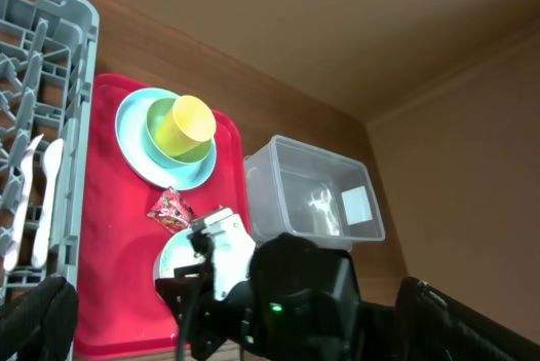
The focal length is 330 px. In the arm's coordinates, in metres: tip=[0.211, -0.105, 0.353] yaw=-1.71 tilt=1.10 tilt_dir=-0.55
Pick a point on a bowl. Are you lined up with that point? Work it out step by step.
Bowl: pixel (196, 154)
Spot straight below the gripper: (23, 337)
Error right in the image ~ 0.165 m
Error up in the image ~ 0.270 m
Image right, in the arm's axes = (cos(yaw), sin(yaw)) = (cos(-1.71), sin(-1.71)) = (-0.139, -0.990)
Image up, in the arm's axes = (-sin(yaw), cos(yaw)) = (0.990, -0.139)
Move = error right * image right + error up * image up = 0.165 * (-0.139, -0.990) + 0.270 * (0.990, -0.139) = (0.244, -0.201) m
New position = tip + move = (0.211, -0.105) + (0.244, -0.201) = (0.455, -0.306) m
Distance to move = sqrt(0.244**2 + (-0.201)**2) = 0.316 m
Lined up (within 0.02 m)? 0.316 >= 0.02, so no
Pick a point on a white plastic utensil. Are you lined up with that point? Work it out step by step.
White plastic utensil: pixel (52, 156)
Spot straight below the gripper: (23, 337)
Error right in the image ~ -0.027 m, ignoring height (the point only appears right of the landing spot because of the viewpoint)
Error up in the image ~ 0.193 m
Image right, in the arm's axes = (cos(yaw), sin(yaw)) = (cos(-1.71), sin(-1.71)) = (-0.139, -0.990)
Image up, in the arm's axes = (-sin(yaw), cos(yaw)) = (0.990, -0.139)
Move = error right * image right + error up * image up = -0.027 * (-0.139, -0.990) + 0.193 * (0.990, -0.139) = (0.195, 0.000) m
New position = tip + move = (0.211, -0.105) + (0.195, 0.000) = (0.406, -0.105) m
Distance to move = sqrt(0.195**2 + 0.000**2) = 0.195 m
Lined up (within 0.02 m)? 0.195 >= 0.02, so no
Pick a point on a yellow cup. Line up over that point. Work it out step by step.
Yellow cup: pixel (187, 129)
Spot straight below the gripper: (23, 337)
Error right in the image ~ 0.122 m
Error up in the image ~ 0.275 m
Image right, in the arm's axes = (cos(yaw), sin(yaw)) = (cos(-1.71), sin(-1.71)) = (-0.139, -0.990)
Image up, in the arm's axes = (-sin(yaw), cos(yaw)) = (0.990, -0.139)
Move = error right * image right + error up * image up = 0.122 * (-0.139, -0.990) + 0.275 * (0.990, -0.139) = (0.255, -0.159) m
New position = tip + move = (0.211, -0.105) + (0.255, -0.159) = (0.466, -0.264) m
Distance to move = sqrt(0.255**2 + (-0.159)**2) = 0.301 m
Lined up already (within 0.02 m)? 0.301 >= 0.02, so no
